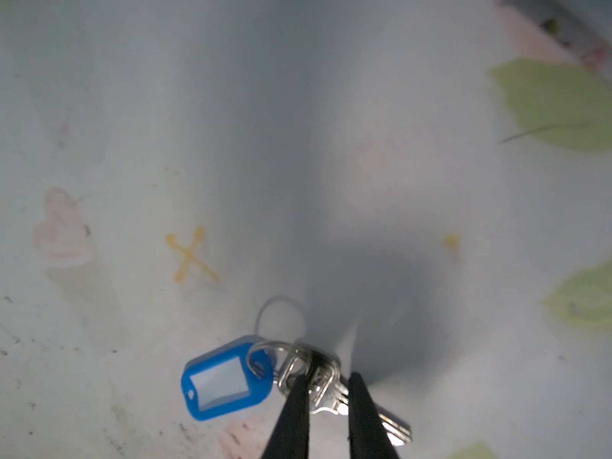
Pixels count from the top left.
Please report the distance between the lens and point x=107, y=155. ~0.110 metres
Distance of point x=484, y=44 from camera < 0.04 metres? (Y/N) N
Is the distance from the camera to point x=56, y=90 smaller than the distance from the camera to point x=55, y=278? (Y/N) Y
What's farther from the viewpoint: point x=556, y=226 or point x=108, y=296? point x=108, y=296
